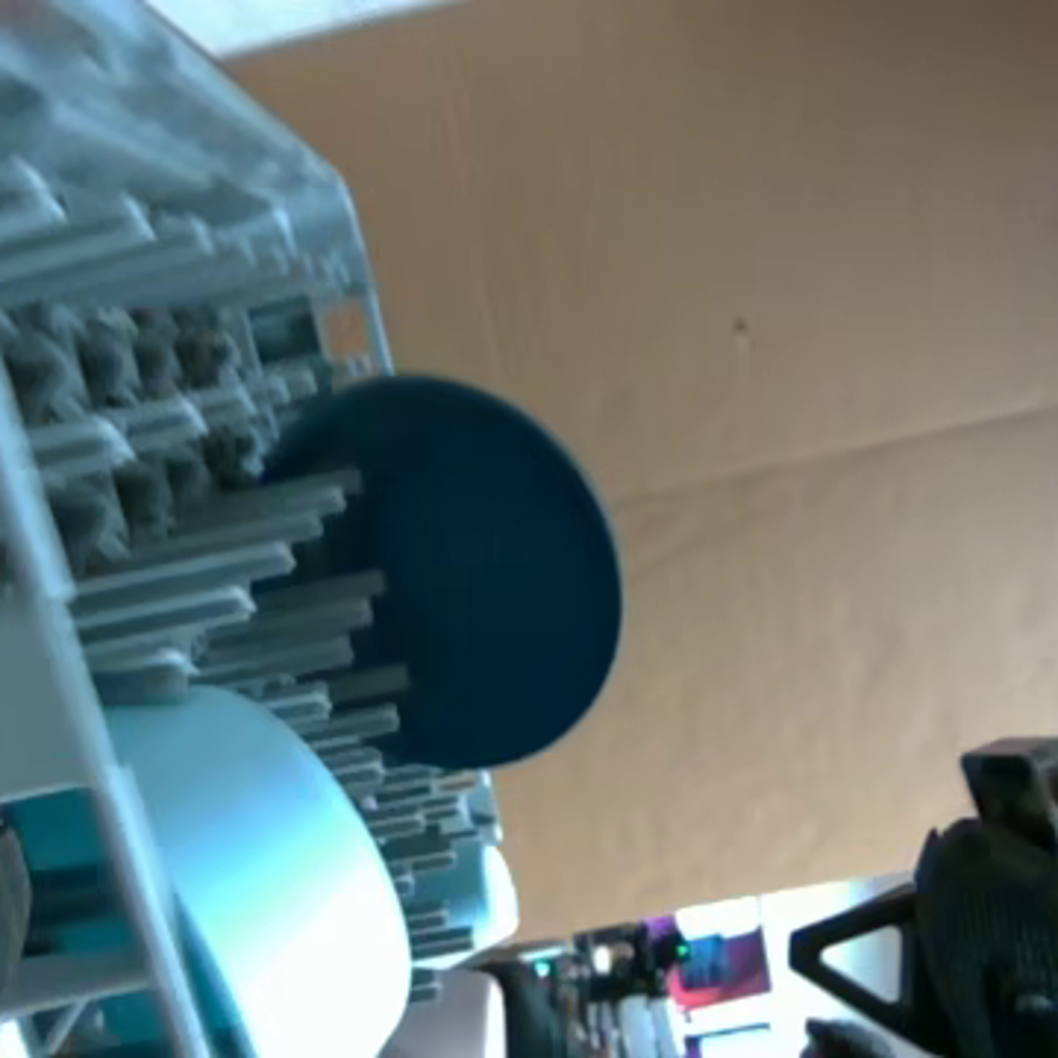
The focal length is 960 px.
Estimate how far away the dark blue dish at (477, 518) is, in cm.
45.8
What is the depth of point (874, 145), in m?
0.719
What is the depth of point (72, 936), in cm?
17.7
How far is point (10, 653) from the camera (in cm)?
16.1
